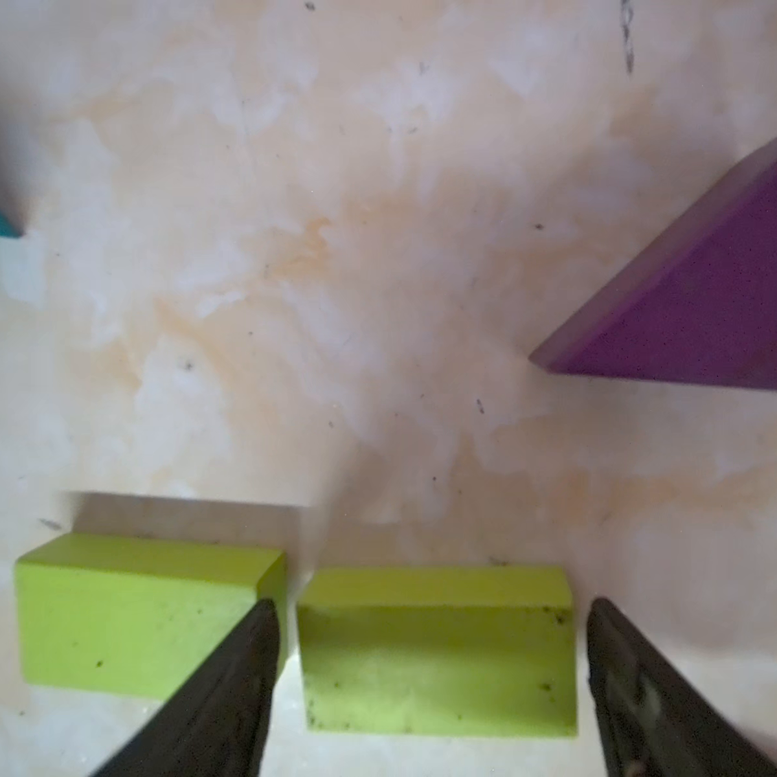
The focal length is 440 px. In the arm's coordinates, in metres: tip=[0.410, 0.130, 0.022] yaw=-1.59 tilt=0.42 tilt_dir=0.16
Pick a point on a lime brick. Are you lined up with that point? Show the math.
Lime brick: at (441, 651)
Where the gripper would land: (428, 630)
Offset right in the image ~ 0.004 m
Offset up in the image ~ -0.003 m
Image right, in the arm's axes = (cos(yaw), sin(yaw)) = (cos(-1.59), sin(-1.59)) = (-0.019, -1.000)
Image up, in the arm's axes = (-sin(yaw), cos(yaw)) = (1.000, -0.019)
Move = offset right * image right + offset up * image up = 0.004 * (-0.019, -1.000) + (-0.003) * (1.000, -0.019) = (-0.003, -0.004) m
Target = tip + move = (0.410, 0.130) + (-0.003, -0.004) = (0.407, 0.126) m
Distance to move = sqrt((-0.003)**2 + (-0.004)**2) = 0.005 m
Lined up (within 0.02 m)? 0.005 < 0.02, so yes
